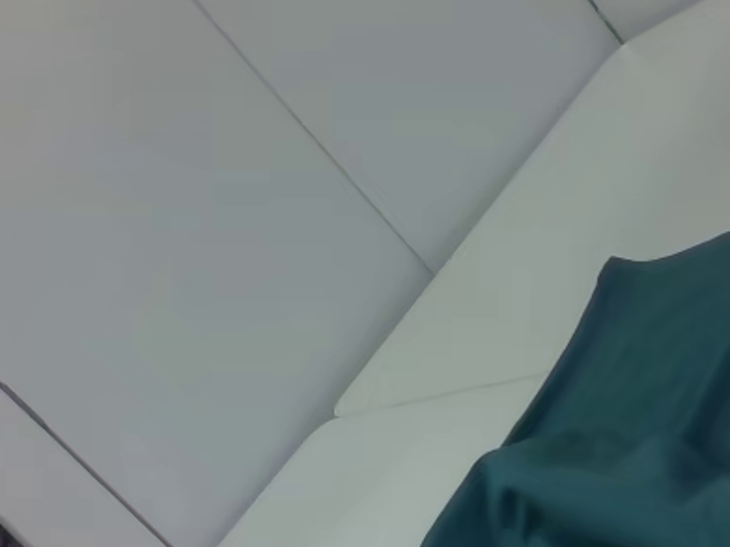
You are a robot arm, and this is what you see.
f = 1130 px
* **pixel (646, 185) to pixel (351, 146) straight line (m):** 0.35
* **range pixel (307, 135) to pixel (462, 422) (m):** 0.43
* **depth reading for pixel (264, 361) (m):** 1.09
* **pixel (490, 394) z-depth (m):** 0.82
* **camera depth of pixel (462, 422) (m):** 0.82
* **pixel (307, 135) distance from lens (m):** 1.14
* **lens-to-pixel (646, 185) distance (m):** 0.92
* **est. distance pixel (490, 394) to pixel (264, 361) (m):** 0.33
